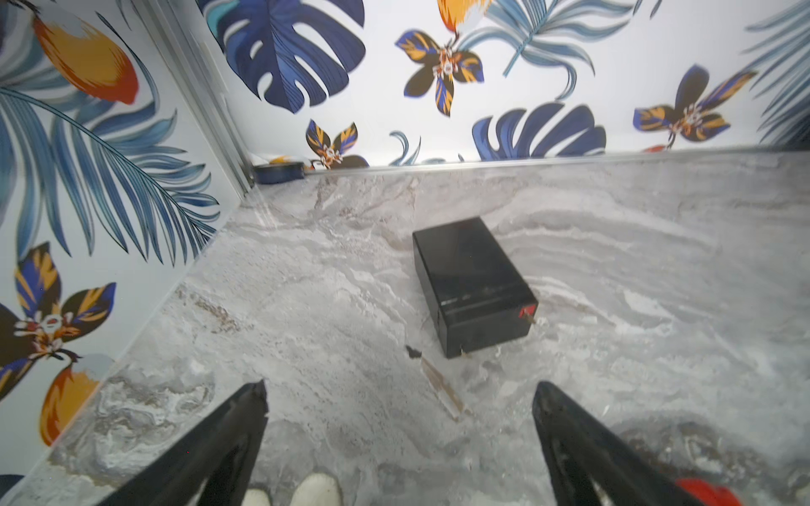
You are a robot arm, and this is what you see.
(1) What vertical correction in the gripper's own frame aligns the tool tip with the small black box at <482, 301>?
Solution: It's 4.3 centimeters down.
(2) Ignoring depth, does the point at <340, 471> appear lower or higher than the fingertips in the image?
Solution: In the image, the point at <340, 471> appears lower than the fingertips.
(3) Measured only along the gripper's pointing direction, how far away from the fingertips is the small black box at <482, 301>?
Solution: 10.3 centimeters in the pointing direction.
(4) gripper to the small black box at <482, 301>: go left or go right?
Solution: My answer: right.
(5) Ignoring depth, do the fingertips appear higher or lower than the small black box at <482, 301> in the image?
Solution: In the image, the fingertips appear lower than the small black box at <482, 301>.
